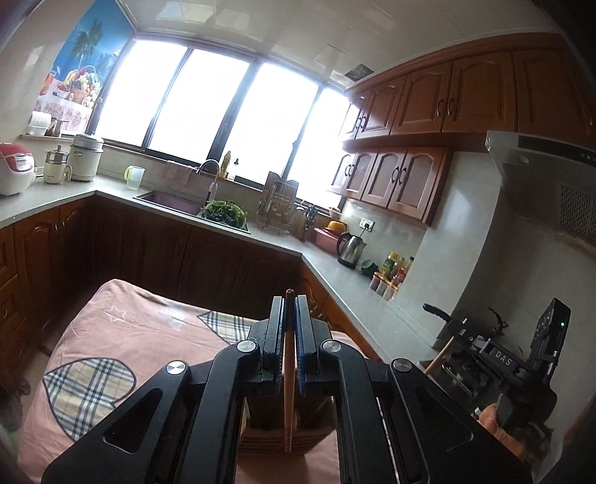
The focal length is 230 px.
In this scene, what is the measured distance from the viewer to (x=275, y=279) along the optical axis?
1.507 m

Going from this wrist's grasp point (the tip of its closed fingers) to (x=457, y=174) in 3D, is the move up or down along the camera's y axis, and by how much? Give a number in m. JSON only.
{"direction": "up", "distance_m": 0.372}

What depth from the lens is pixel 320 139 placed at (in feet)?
6.787

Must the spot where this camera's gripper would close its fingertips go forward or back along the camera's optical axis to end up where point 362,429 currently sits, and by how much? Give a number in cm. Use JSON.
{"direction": "back", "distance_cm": 9.1}

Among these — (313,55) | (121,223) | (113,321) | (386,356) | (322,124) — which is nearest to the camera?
(113,321)

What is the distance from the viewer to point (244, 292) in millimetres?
1496

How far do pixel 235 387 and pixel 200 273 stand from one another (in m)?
1.442

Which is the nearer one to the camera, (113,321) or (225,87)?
(113,321)

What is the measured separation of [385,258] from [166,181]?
70.07 inches

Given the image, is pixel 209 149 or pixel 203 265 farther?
pixel 209 149

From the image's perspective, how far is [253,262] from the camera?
1.443 metres

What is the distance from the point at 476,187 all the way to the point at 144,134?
2.444 meters

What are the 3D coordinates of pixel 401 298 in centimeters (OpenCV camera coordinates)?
(57.5, 27.0, 103.3)

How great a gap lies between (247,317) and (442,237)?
4.341ft

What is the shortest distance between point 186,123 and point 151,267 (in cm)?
131.5

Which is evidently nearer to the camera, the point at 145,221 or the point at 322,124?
the point at 145,221

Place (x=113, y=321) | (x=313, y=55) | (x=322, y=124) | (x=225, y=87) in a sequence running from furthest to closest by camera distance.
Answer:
(x=322, y=124)
(x=225, y=87)
(x=313, y=55)
(x=113, y=321)

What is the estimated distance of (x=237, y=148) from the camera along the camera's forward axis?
1911mm

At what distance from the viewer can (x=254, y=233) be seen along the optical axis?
149.8 cm

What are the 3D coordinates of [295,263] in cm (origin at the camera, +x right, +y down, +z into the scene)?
(5.7, 12.3, 150.3)

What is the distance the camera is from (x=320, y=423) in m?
0.272

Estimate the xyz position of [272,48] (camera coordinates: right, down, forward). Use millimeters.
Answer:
(-129, -1721, 1469)

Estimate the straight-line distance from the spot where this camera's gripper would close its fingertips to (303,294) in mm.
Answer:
1225

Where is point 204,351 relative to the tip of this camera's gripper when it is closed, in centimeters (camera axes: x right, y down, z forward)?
(-19.0, 21.4, 33.8)

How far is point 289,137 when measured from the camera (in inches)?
78.74

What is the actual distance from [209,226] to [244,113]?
121.2cm

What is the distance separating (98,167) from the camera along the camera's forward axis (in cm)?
142.6
